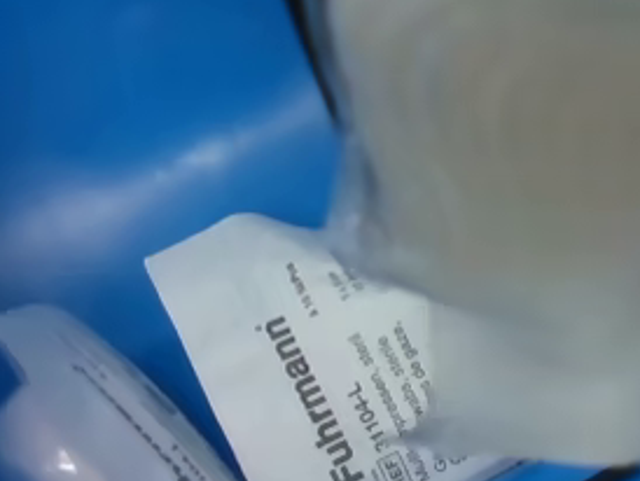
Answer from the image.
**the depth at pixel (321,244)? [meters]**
Approx. 0.291 meters

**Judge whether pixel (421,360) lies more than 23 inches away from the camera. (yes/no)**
No

